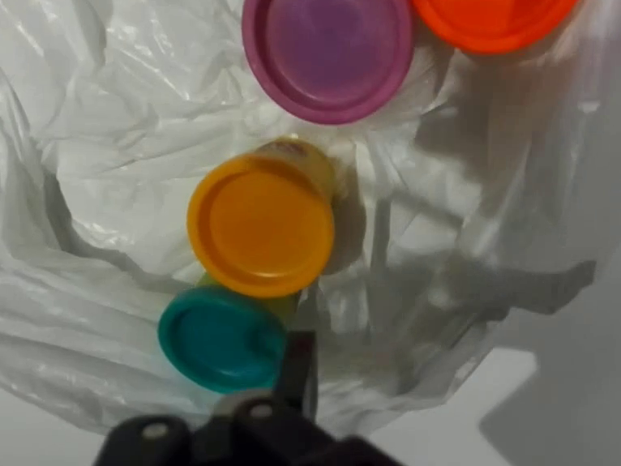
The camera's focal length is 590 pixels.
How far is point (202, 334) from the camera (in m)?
0.224
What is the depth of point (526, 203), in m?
0.169
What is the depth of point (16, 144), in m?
0.242
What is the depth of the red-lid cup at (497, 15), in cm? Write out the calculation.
True size ≈ 4.1 cm
Edges: (419, 15), (569, 15)
Size in the image = 569 - 419 = 150 px
Depth = focal length × true size / size in the image = 590 × 4.1 / 150 = 16.1 cm
